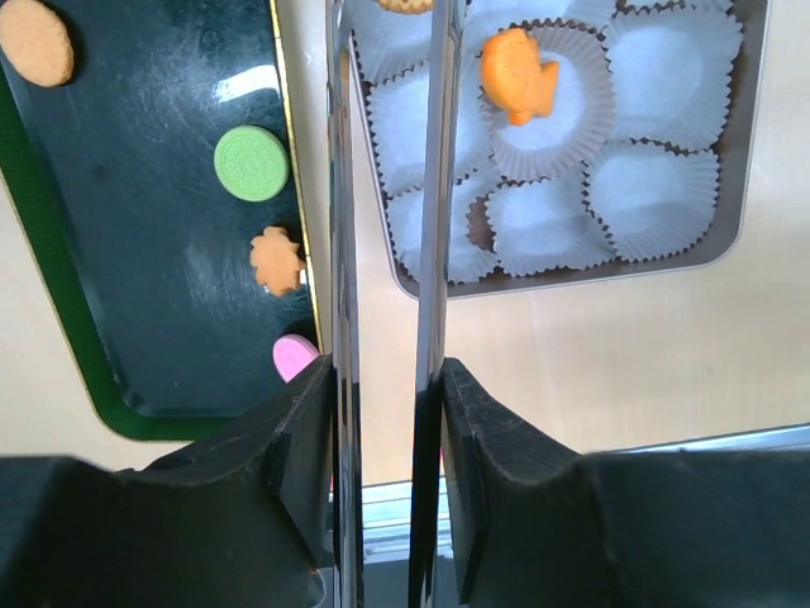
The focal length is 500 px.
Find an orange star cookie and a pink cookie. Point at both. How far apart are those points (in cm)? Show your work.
Orange star cookie: pixel (274, 260), depth: about 30.7 cm
Pink cookie: pixel (294, 356), depth: about 33.9 cm
Gap across the image: about 6.3 cm
Depth gap = 33.9 - 30.7 = 3.2 cm
Straight-line distance = sqrt(gap across the image^2 + depth gap^2) = sqrt(6.3^2 + 3.2^2) = 7.1 cm
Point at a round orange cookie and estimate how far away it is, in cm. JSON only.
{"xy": [36, 39], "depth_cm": 26.4}
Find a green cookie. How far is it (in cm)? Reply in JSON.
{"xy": [251, 161], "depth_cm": 28.9}
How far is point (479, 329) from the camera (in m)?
0.344
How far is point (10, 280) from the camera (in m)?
0.344
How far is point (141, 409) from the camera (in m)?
0.387
